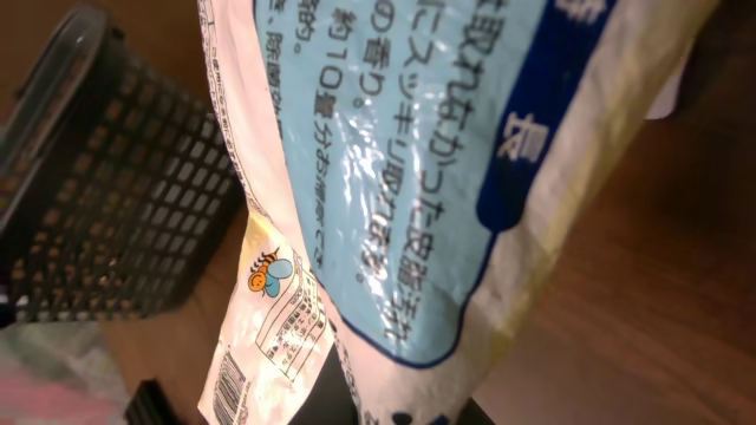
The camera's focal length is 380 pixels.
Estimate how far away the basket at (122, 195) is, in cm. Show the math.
Real size ≈ 39.2 cm
Edges: (121, 33), (121, 316)
Apparent size = 316 − 33 = 283 px
Distance from the camera = focal length × real size / apparent size = 380 × 39.2 / 283 = 52.6 cm
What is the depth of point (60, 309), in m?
0.502
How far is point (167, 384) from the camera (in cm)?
60.2
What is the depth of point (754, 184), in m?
0.284
